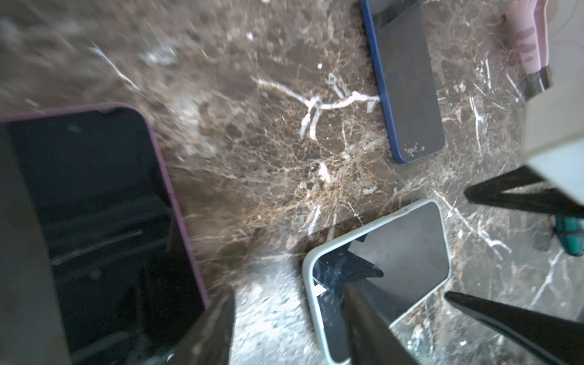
Distance from the end of the fingers to the purple-edged phone at <104, 297>, please. Use metres. Return JSON.
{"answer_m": 0.08}
From the gripper's perspective, how far above or below its aim is the blue phone at <394, 23> (metres)? Return JSON. Count down as positive.
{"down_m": -0.12}
What depth does the camera see the blue phone at <394, 23> at (metres)? Return JSON.
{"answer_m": 0.18}
left shift needed to align gripper with the blue phone at <394, 23>? Return JSON.
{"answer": false}
